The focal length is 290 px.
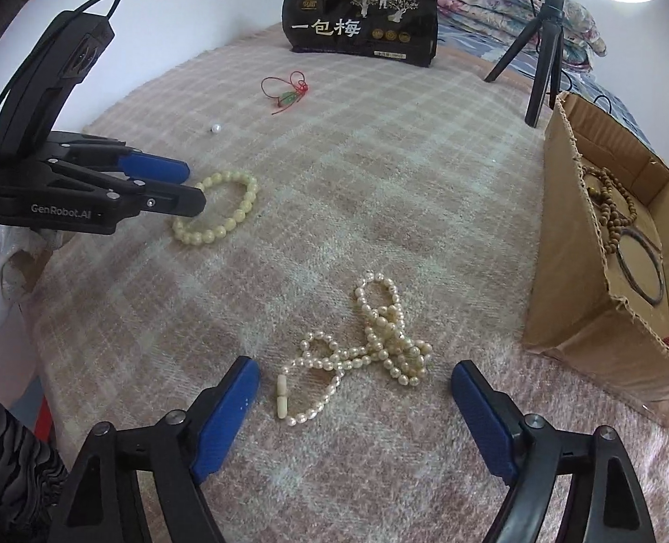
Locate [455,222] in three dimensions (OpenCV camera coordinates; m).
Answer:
(0.069, -0.029, 0.153)

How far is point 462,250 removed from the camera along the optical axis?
0.14m

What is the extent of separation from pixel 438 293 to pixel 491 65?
19.99 inches

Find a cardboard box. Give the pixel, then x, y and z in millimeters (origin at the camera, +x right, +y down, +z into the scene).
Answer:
[598, 312], at (86, 13, 64)

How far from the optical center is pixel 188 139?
0.22m

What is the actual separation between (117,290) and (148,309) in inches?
1.37

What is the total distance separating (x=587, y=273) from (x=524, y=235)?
0.281 ft

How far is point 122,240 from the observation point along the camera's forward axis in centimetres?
16.0

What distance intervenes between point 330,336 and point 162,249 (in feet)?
0.38

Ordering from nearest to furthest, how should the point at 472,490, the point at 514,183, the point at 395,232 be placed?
1. the point at 472,490
2. the point at 395,232
3. the point at 514,183

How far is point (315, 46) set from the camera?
0.35m

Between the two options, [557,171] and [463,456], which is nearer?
[463,456]

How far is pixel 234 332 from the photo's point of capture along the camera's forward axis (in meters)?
0.12

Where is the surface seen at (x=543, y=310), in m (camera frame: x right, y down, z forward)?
(0.090, 0.016, 0.100)

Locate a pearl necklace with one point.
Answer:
(364, 349)

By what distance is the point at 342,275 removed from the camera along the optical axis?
13.7cm

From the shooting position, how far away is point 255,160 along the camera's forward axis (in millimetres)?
189

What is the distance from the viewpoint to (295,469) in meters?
0.09

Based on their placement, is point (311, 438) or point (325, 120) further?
point (325, 120)

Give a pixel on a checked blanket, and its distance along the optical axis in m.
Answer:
[397, 181], 0.171 m
